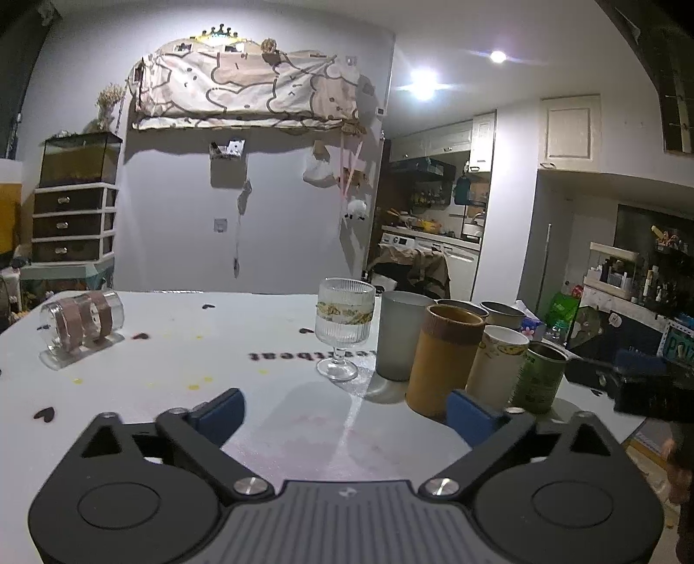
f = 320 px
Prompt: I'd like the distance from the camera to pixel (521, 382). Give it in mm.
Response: 391

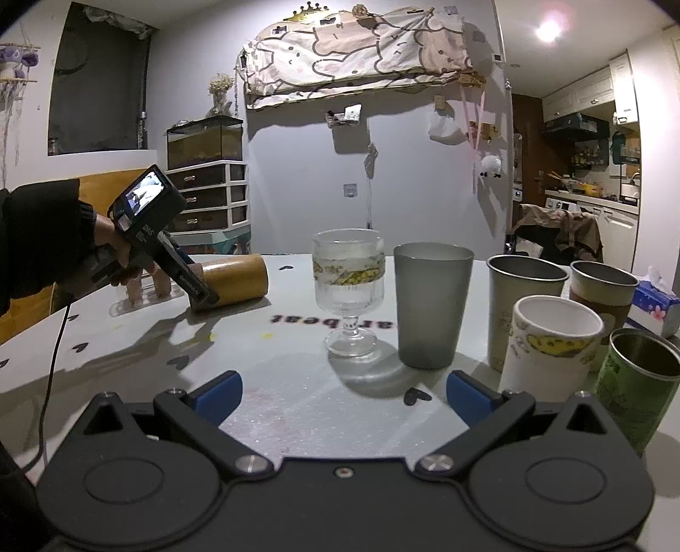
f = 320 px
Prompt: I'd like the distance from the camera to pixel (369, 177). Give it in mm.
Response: 1221

